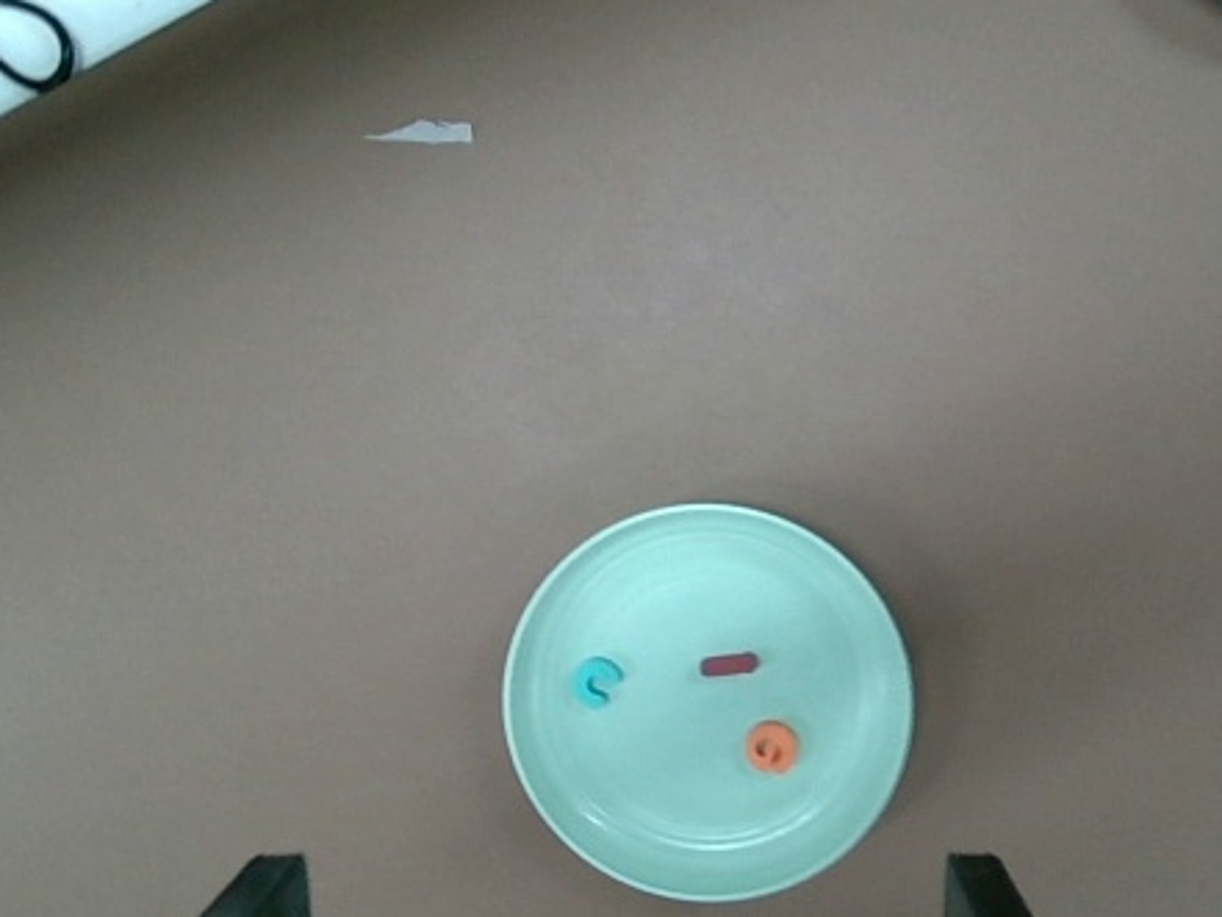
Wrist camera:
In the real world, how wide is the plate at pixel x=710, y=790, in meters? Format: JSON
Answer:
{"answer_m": 0.198}
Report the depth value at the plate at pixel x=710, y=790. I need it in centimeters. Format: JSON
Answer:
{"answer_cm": 53.9}
